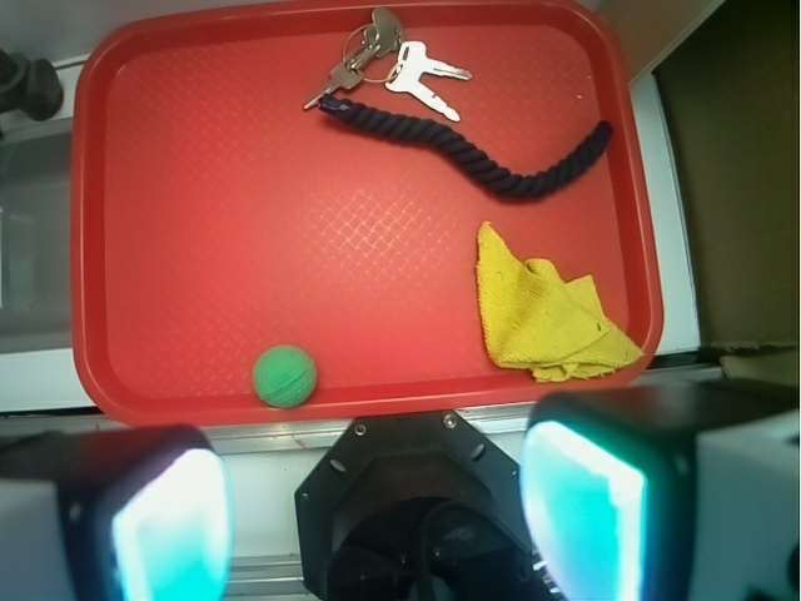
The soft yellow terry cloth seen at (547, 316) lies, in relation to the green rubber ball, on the right side of it in the image.
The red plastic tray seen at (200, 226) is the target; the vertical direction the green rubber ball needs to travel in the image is up.
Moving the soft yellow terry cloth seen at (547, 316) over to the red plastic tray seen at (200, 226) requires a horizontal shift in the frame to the left.
